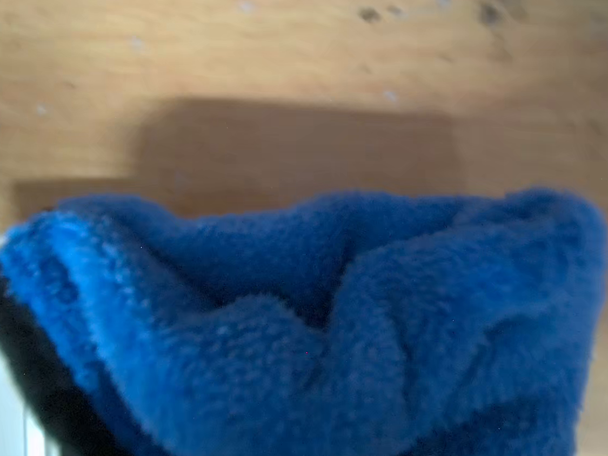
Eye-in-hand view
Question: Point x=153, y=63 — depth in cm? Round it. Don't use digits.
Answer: Twelve centimetres.

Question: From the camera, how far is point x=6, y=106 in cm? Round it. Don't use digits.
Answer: Twelve centimetres.

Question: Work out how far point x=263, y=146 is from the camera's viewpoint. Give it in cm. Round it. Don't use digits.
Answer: Eleven centimetres.

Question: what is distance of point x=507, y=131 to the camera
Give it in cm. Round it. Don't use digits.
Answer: Ten centimetres.

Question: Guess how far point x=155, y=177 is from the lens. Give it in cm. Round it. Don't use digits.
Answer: Twelve centimetres.

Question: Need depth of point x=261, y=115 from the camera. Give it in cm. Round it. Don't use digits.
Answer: Eleven centimetres.

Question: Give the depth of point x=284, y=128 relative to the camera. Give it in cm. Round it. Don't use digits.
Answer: Eleven centimetres.

